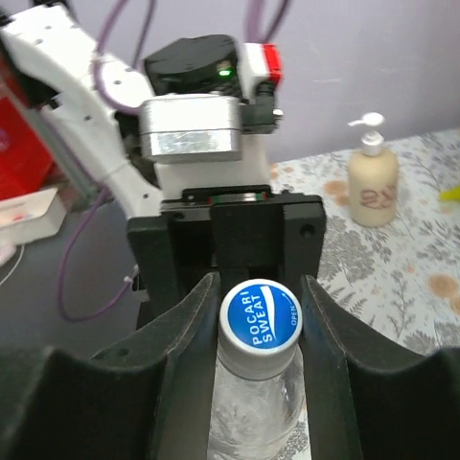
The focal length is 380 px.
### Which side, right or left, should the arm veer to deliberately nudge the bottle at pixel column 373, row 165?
right

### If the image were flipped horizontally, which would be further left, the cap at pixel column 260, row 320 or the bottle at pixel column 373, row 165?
the bottle

